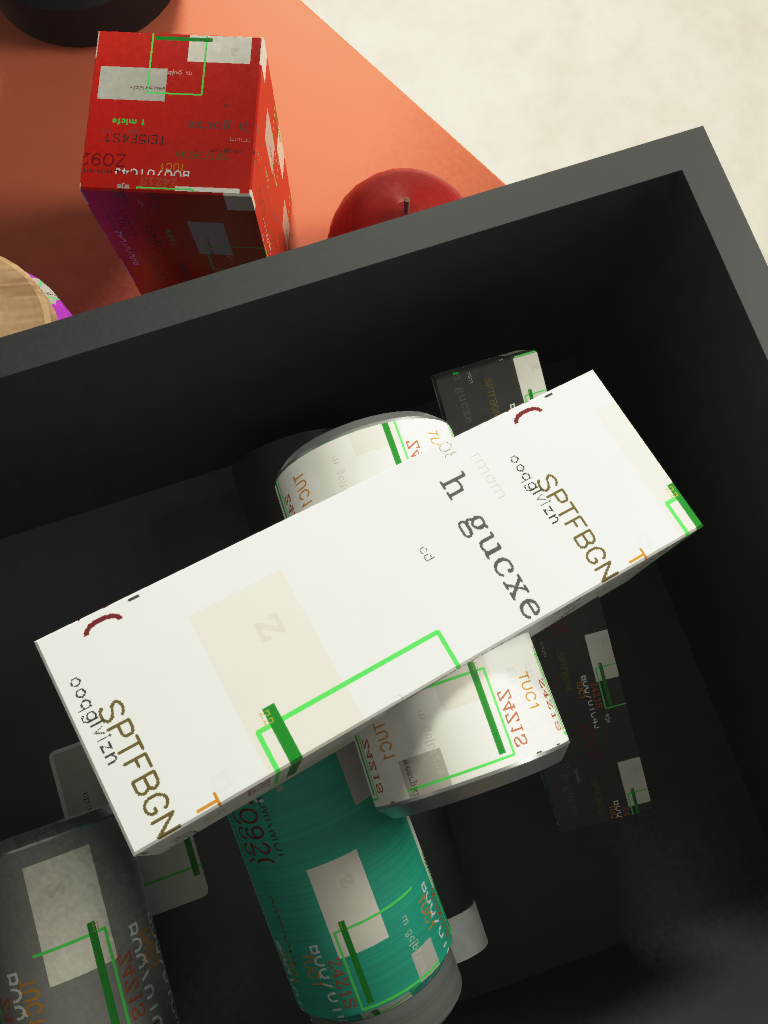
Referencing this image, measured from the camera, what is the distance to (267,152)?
38.1 centimetres

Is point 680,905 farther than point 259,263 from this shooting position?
Yes

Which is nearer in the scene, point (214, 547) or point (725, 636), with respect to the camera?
point (725, 636)

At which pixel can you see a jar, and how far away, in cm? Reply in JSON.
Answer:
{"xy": [348, 899], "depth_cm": 30.4}

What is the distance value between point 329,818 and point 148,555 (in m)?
0.18

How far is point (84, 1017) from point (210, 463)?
239 mm

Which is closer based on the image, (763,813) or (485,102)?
(763,813)

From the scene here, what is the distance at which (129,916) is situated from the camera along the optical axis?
1.169ft

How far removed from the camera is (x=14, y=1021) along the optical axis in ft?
1.10

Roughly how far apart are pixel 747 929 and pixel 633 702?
4.14 inches

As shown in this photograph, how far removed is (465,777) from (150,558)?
23.6 centimetres

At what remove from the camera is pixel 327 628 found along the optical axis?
0.25 metres

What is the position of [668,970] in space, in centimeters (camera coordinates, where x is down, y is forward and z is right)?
(18.6, 35.4, 11.5)

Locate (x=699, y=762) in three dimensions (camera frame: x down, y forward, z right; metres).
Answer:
(0.120, 0.417, 0.151)

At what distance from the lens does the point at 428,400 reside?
1.472 ft

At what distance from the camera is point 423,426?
287 millimetres

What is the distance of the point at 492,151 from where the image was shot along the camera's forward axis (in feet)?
3.82

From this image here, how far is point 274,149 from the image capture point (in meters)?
0.40
